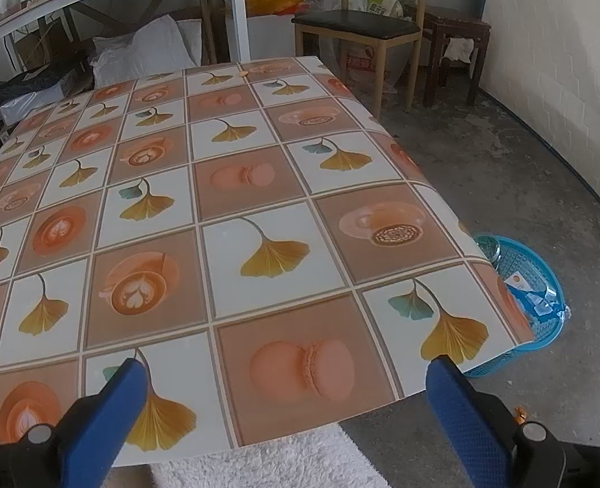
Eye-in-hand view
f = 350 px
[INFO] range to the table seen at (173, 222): 0.282 m
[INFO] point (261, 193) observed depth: 0.302 m
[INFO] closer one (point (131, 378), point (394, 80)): Point (131, 378)
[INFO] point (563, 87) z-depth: 1.061 m
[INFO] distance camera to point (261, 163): 0.336 m
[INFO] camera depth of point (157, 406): 0.175 m
